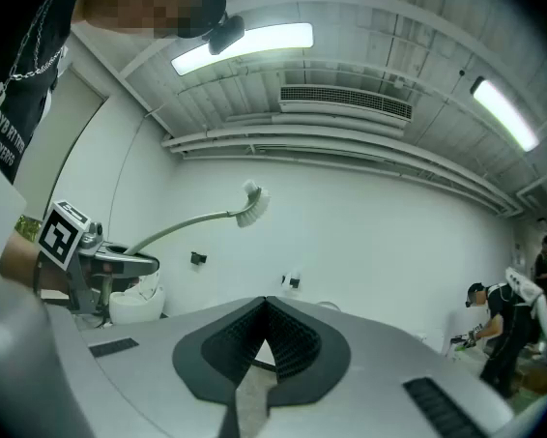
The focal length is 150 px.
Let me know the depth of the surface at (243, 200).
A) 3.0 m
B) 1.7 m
B
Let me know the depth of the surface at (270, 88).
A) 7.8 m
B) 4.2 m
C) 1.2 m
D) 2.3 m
C
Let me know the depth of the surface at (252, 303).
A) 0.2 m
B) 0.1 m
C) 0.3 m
B
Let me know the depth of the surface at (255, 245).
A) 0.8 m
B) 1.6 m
B
